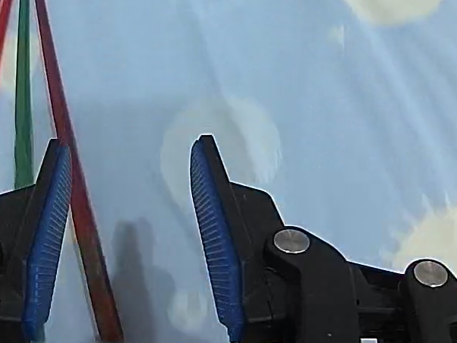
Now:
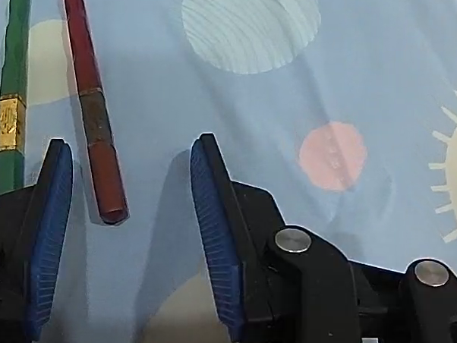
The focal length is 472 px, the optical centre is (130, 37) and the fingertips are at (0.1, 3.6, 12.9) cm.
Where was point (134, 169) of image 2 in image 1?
[127, 308]
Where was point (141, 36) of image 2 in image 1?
[131, 193]
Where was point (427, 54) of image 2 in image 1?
[379, 179]
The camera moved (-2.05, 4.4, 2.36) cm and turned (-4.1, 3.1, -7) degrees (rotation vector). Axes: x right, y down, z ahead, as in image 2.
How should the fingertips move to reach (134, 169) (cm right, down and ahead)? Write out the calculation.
Same point in image 1: (127, 308)
Lens distortion: too large to triangulate
Depth: about 12.6 cm
Right of the camera = (x - centre x) * depth / focal length = (134 - 130) * 12.6 / 472 = 0.1 cm
Down from the camera = (y - centre y) * depth / focal length = (169 - 37) * 12.6 / 472 = 3.5 cm
Offset = (right, down, depth) - fingertips = (0.1, 3.5, 12.6) - (0.1, 3.6, 12.9) = (0.0, -0.1, -0.3) cm
Between the fingers? yes
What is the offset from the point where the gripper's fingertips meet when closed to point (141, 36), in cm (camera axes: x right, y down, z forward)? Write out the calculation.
Same point in image 1: (131, 193)
Lens distortion: small
With the camera's turn undone = (131, 193) rotated by (4.1, -3.1, 7) degrees = (89, 154)
Shift in y = 154 - 36 = 118 px
Pixels from centre = 154 - 37 = 117 px
Depth = (focal length * move down - pixels from centre * move ahead) / shift = (472 * 4.4 - 117 * 2.36) / 118 = (2076.8 - 276.12) / 118 = 1800.68 / 118 = 15.3 cm
Right of the camera = (x - centre x) * depth / focal length = (141 - 130) * 15.3 / 472 = 0.4 cm
Down from the camera = (y - centre y) * depth / focal length = (36 - 37) * 15.3 / 472 = 0.0 cm
Offset = (right, down, depth) - fingertips = (0.4, 0.0, 15.3) - (0.1, 3.6, 12.9) = (0.3, -3.6, 2.4) cm
Between the fingers? no
